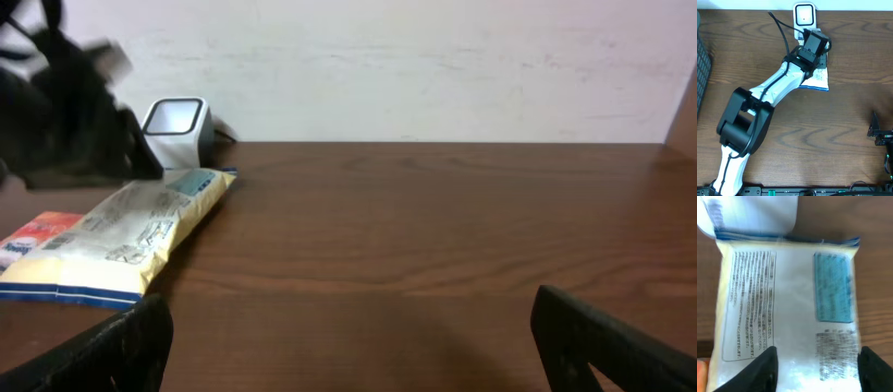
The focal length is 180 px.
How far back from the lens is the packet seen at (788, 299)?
about 0.135 meters
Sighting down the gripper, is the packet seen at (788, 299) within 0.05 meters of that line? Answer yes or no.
yes
